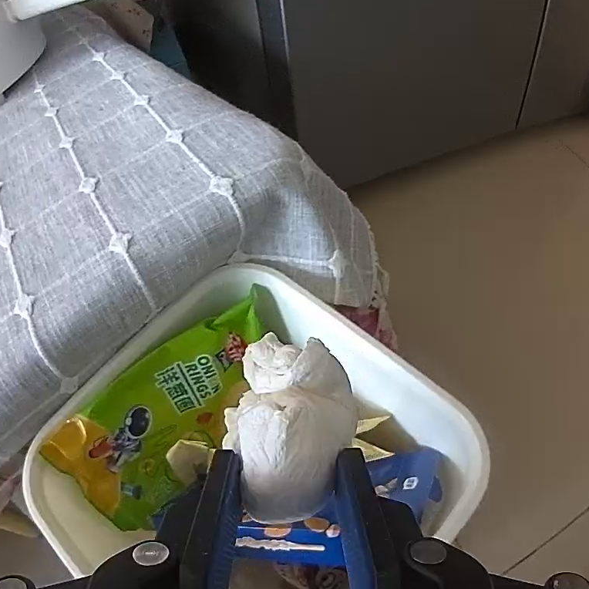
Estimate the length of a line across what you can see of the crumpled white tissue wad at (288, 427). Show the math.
Actual size ~ 5.0 cm
Edges: (257, 520), (319, 340)
Size in pixels = sqrt((319 - 257)**2 + (520 - 340)**2) = 190 px
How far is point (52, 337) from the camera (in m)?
0.251
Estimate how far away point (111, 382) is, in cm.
29.3
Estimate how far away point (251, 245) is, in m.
0.299
